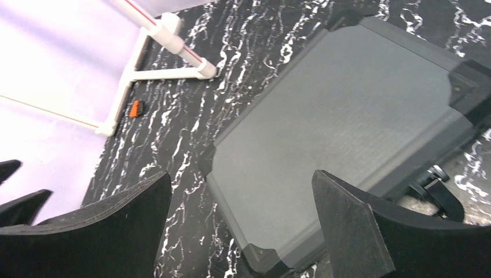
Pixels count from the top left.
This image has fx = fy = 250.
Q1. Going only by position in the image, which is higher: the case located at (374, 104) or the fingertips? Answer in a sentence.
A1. In the image, the case located at (374, 104) appears higher than the fingertips.

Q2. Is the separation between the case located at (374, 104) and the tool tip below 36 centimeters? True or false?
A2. true

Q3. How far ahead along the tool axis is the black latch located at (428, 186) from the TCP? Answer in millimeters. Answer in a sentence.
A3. The approach depth from the fingertips to the black latch located at (428, 186) is about 52 millimeters.

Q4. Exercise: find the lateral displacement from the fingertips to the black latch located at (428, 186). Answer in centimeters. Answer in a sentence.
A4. Centering the tool tip on the black latch located at (428, 186) calls for a sideways translation of 20.2 centimeters to the right.

